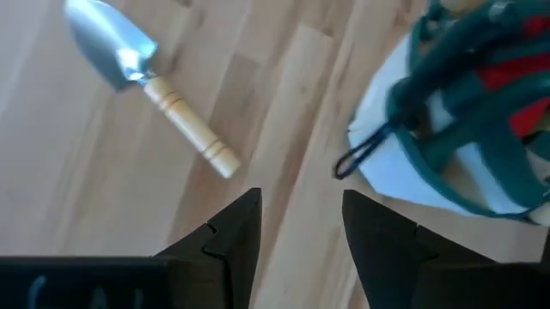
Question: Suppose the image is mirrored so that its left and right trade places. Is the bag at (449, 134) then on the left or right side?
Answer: left

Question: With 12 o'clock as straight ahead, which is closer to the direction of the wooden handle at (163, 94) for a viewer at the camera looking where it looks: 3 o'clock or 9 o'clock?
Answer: 9 o'clock

